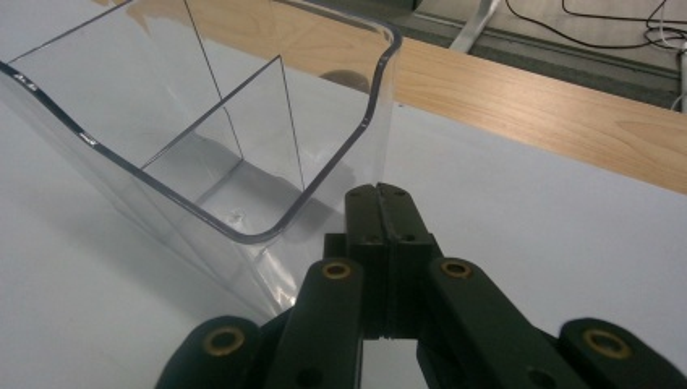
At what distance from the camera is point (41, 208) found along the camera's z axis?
178 millimetres

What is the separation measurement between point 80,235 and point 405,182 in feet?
0.53

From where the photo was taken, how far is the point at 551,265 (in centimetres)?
15.5

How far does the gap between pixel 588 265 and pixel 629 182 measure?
58mm

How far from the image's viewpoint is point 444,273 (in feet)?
0.23

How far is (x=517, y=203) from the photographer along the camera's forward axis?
0.570 ft

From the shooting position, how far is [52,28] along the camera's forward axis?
0.28 metres

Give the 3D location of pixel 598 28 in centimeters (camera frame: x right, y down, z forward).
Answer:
(101.9, -66.0, 139.2)

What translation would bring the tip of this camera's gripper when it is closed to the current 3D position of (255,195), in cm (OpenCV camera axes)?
(-5.4, -0.6, 6.9)

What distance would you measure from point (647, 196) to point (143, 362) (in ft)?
0.79

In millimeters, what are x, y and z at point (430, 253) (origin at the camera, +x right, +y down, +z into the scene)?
(19, 13, 78)

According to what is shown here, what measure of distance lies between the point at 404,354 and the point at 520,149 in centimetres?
12.7

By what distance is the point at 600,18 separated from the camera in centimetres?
143.0

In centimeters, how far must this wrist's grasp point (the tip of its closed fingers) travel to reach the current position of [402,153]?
9.0

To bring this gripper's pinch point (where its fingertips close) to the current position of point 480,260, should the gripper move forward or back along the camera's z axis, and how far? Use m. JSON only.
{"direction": "forward", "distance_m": 0.045}

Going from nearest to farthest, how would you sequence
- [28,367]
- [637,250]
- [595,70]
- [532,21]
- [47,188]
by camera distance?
1. [28,367]
2. [637,250]
3. [47,188]
4. [595,70]
5. [532,21]

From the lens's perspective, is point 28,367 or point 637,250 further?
point 637,250

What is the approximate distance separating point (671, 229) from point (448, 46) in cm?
134.5

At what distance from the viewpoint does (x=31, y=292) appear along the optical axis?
0.501 ft

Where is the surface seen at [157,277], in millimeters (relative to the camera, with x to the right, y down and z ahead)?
(-82, 37, 155)

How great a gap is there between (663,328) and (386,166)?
13.4 centimetres

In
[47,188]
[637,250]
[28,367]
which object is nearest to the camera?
[28,367]

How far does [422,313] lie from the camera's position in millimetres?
77

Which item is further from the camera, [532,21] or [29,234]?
[532,21]

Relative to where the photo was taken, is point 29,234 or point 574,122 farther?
point 574,122

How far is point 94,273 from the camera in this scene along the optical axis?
0.516ft

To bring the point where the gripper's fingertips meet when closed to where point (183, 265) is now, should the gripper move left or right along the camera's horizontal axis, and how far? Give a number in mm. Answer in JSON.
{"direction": "left", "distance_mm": 81}
